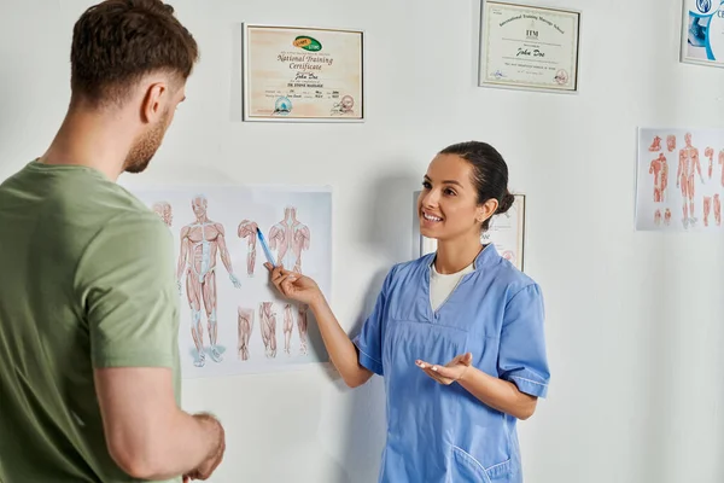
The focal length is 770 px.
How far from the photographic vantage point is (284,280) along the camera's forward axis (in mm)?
1516

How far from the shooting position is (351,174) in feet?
5.18

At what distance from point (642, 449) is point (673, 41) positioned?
3.32ft

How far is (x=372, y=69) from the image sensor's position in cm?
158

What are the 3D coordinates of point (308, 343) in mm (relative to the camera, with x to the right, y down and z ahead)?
(-110, 209, 1573)

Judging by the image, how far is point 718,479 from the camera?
2010mm

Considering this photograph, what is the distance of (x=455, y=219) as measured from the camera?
1.50 m

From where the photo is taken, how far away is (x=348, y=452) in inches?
63.9

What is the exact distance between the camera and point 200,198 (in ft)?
4.79

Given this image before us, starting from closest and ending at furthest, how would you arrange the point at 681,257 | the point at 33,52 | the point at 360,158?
1. the point at 33,52
2. the point at 360,158
3. the point at 681,257

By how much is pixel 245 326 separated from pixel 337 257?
23 cm

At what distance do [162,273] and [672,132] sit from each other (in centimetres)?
147

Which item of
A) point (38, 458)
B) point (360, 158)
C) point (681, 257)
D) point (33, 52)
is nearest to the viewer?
point (38, 458)

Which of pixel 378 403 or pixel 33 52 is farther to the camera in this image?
pixel 378 403

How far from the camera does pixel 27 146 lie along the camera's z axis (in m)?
1.35

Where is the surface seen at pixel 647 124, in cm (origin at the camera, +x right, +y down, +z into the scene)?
(70, -28, 188)

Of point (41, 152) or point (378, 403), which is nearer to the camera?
point (41, 152)

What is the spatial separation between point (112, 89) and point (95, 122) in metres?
0.04

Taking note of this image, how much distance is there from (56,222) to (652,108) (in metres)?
1.49

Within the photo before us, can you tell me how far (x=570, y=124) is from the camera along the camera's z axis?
1787 millimetres

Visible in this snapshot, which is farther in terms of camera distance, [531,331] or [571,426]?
[571,426]

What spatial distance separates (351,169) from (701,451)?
1202mm

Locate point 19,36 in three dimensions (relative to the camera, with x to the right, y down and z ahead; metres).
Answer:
(-0.59, -0.35, 1.33)
